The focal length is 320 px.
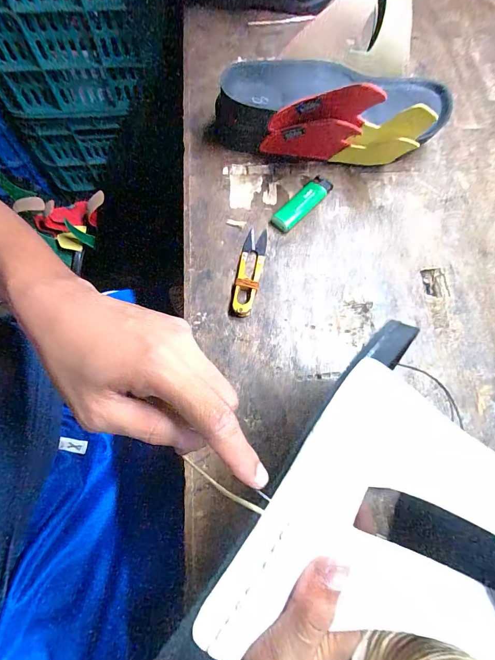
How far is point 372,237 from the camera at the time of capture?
354 mm

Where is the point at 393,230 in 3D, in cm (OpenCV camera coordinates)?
(15.7, -10.8, 35.8)

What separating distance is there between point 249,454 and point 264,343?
0.145 m

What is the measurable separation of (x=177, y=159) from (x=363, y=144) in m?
0.543

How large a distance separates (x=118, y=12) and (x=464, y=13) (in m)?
0.517

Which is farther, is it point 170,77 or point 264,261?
point 170,77

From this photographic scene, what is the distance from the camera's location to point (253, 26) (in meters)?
0.436

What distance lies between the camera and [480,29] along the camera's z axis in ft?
1.516

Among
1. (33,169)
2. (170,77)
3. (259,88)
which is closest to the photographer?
(259,88)

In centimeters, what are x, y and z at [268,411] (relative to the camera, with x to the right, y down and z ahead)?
(1.7, 7.2, 28.6)

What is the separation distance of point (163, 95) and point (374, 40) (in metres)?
0.436

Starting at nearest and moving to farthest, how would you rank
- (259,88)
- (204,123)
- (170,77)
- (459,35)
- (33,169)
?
1. (259,88)
2. (204,123)
3. (459,35)
4. (170,77)
5. (33,169)

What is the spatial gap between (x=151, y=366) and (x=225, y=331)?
0.479 ft

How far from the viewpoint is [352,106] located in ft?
0.975

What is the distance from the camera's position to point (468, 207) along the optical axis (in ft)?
1.221

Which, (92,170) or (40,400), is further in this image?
(92,170)

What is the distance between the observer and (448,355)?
0.318 meters

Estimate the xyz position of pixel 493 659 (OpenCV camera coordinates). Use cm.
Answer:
(11.1, 15.0, 15.4)

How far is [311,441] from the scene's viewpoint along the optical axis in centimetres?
18.9

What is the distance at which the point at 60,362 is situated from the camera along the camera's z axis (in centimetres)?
17.6

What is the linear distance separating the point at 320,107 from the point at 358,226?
0.398 feet

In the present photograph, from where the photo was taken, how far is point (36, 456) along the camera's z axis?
0.351 m

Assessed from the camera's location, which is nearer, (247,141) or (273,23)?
(247,141)
